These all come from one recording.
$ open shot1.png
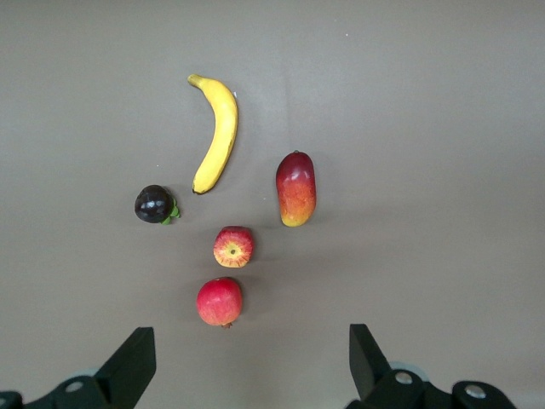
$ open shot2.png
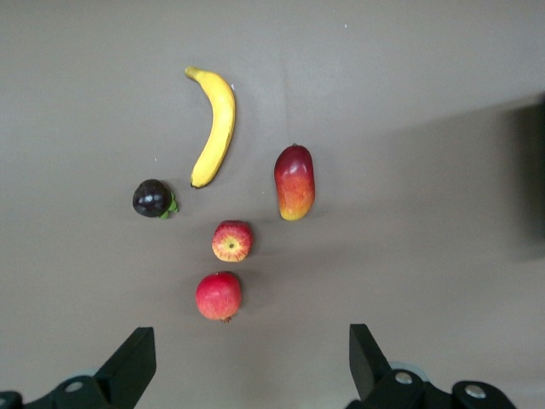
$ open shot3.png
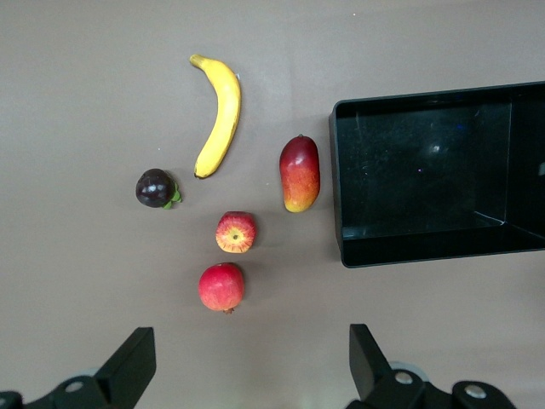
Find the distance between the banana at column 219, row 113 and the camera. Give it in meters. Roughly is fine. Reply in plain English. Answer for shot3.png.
It's about 0.50 metres away.
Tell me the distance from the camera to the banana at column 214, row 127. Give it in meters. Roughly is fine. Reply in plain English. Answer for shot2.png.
Roughly 0.51 metres from the viewpoint.
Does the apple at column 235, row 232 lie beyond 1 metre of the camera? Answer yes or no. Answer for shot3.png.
no
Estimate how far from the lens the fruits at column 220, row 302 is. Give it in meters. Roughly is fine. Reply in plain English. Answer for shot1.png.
0.53 metres or so.
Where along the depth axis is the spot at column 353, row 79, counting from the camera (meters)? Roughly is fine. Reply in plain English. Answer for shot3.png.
I'd say 0.52 metres.
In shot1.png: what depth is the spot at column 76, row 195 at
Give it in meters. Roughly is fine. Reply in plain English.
Somewhere near 0.57 metres.
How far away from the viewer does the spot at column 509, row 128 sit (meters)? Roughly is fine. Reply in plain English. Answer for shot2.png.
That's 0.54 metres.
